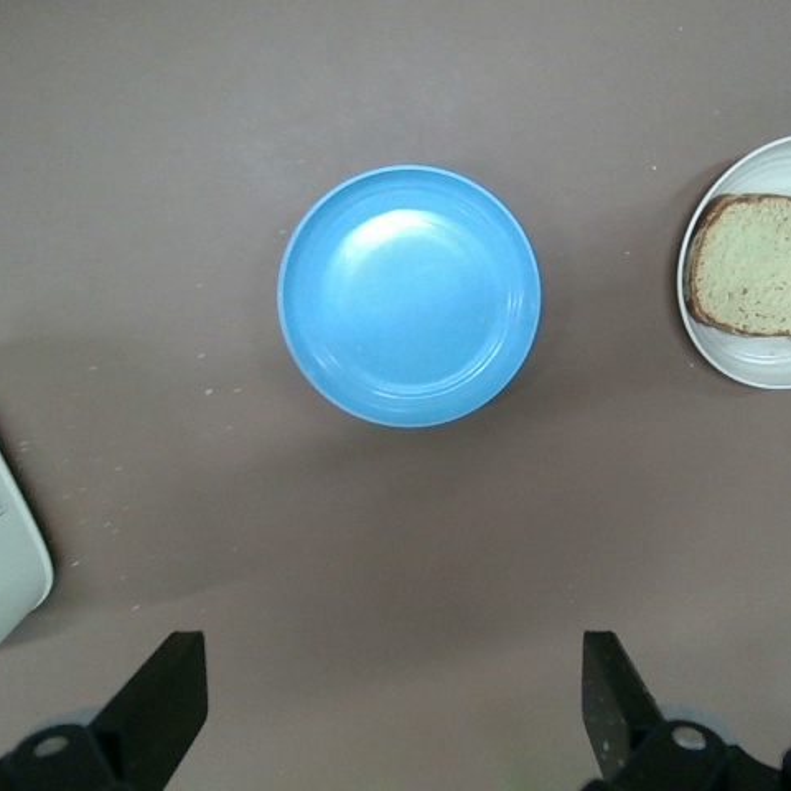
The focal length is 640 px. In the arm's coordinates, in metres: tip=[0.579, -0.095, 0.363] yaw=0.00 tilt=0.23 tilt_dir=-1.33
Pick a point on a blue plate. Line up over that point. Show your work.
Blue plate: at (411, 292)
Going straight down, the gripper lands at: (396, 341)
Error right in the image ≈ 0.012 m
Error up in the image ≈ 0.038 m
Image right, in the arm's axes = (cos(yaw), sin(yaw)) = (cos(0.00), sin(0.00)) = (1.000, 0.000)
Image up, in the arm's axes = (-sin(yaw), cos(yaw)) = (0.000, 1.000)
Move = error right * image right + error up * image up = 0.012 * (1.000, 0.000) + 0.038 * (0.000, 1.000) = (0.012, 0.038) m
New position = tip + move = (0.579, -0.095) + (0.012, 0.038) = (0.591, -0.057) m
Distance to move = sqrt(0.012^2 + 0.038^2) = 0.040 m
Lined up before moving (within 0.02 m)? 0.040 >= 0.02, so no
